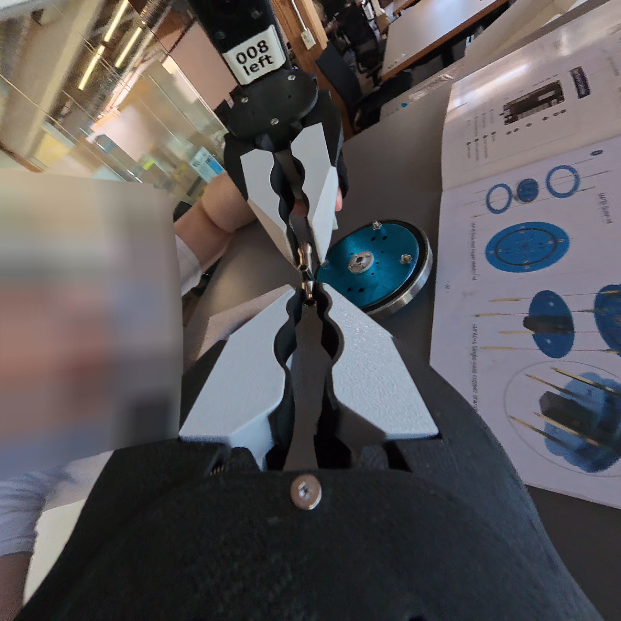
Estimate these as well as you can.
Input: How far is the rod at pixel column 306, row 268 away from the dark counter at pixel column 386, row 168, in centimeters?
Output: 22.4 cm
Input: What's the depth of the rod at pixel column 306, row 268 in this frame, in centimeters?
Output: 15.0 cm
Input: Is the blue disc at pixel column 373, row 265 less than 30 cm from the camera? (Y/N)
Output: Y
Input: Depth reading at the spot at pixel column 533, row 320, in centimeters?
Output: 13.8 cm
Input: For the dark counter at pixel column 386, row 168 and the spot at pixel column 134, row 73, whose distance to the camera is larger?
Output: the spot at pixel column 134, row 73
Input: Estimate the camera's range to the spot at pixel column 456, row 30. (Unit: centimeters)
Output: 150.7 cm
